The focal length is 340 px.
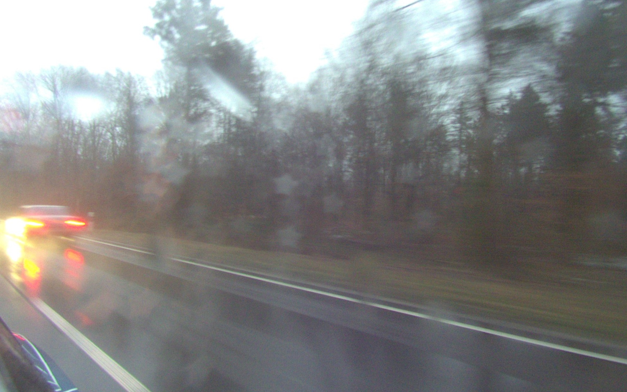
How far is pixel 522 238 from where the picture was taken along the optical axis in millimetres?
10288

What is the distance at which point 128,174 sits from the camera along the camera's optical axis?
31.6 meters

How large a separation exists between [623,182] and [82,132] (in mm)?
64368

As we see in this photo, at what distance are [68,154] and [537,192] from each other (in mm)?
51563

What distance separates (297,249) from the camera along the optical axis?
41.6 feet

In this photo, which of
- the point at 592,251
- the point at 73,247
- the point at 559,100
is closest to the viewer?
the point at 559,100

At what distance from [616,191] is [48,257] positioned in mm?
18690

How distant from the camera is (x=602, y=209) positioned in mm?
12880

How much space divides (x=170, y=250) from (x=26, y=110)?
7065 centimetres

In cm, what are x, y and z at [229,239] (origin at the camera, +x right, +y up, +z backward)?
(-407, -203, -1613)

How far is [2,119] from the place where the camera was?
72.1 metres

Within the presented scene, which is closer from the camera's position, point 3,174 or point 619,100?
point 619,100

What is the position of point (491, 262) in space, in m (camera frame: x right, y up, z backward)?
(5.62, -2.03, -10.69)

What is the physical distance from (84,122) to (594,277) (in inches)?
2525

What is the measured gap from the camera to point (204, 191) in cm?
1872

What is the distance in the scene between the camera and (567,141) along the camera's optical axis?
13.1 metres

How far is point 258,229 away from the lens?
1804cm

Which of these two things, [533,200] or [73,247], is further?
[533,200]

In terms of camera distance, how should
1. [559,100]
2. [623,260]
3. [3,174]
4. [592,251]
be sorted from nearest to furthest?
[559,100], [623,260], [592,251], [3,174]

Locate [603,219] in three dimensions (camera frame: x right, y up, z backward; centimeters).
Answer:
(1067, -85, -1248)

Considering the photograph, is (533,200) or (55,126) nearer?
(533,200)

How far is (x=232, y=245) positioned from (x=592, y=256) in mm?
16678

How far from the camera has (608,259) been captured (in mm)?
14852
